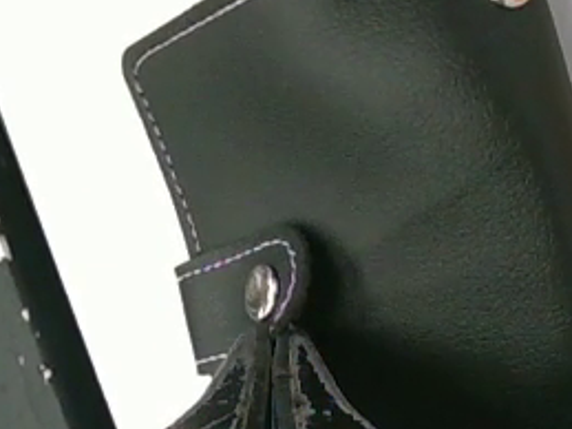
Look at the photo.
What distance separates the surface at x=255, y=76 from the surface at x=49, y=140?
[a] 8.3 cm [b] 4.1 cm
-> [a]
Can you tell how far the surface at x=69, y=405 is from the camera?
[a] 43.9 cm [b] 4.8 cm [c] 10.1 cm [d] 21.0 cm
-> [d]
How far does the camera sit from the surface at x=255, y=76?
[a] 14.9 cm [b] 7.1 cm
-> [a]
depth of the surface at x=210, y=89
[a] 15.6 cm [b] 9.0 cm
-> [a]
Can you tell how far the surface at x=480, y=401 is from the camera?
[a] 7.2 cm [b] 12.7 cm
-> [b]
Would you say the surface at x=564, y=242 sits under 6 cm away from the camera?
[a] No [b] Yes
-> [a]
